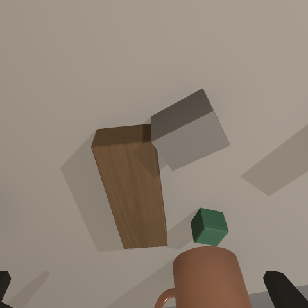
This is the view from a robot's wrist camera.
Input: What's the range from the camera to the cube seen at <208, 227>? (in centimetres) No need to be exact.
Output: 23 cm.
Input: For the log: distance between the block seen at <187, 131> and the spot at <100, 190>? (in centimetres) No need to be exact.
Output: 12 cm.
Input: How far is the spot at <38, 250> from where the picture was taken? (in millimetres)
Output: 291 mm.
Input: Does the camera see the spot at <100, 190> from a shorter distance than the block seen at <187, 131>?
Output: No.
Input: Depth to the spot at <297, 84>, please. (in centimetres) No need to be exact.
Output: 17 cm.
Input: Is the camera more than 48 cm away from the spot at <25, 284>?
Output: No.
